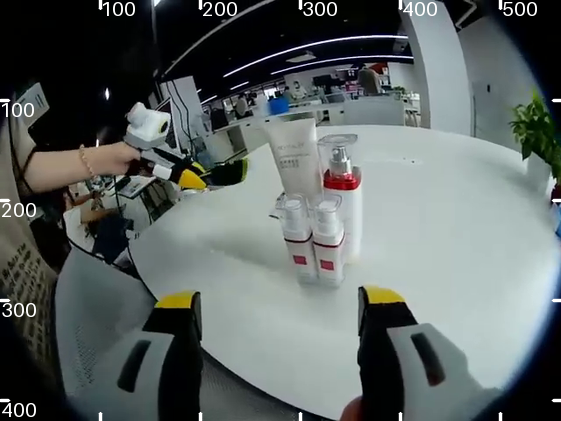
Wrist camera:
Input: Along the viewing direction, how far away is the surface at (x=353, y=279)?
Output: 21.4 cm
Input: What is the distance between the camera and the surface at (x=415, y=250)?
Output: 21.3 cm
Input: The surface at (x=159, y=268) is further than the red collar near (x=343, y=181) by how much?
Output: 14.5 cm
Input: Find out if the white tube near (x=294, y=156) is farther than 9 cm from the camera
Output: Yes
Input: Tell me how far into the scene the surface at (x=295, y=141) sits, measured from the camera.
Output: 18.9 cm
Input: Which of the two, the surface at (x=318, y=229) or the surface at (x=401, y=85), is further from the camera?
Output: The surface at (x=401, y=85)
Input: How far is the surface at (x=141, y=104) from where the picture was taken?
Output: 20.7 cm
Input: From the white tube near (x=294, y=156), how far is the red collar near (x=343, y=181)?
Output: 6.2 cm
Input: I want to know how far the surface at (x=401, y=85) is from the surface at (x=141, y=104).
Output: 549.3 cm
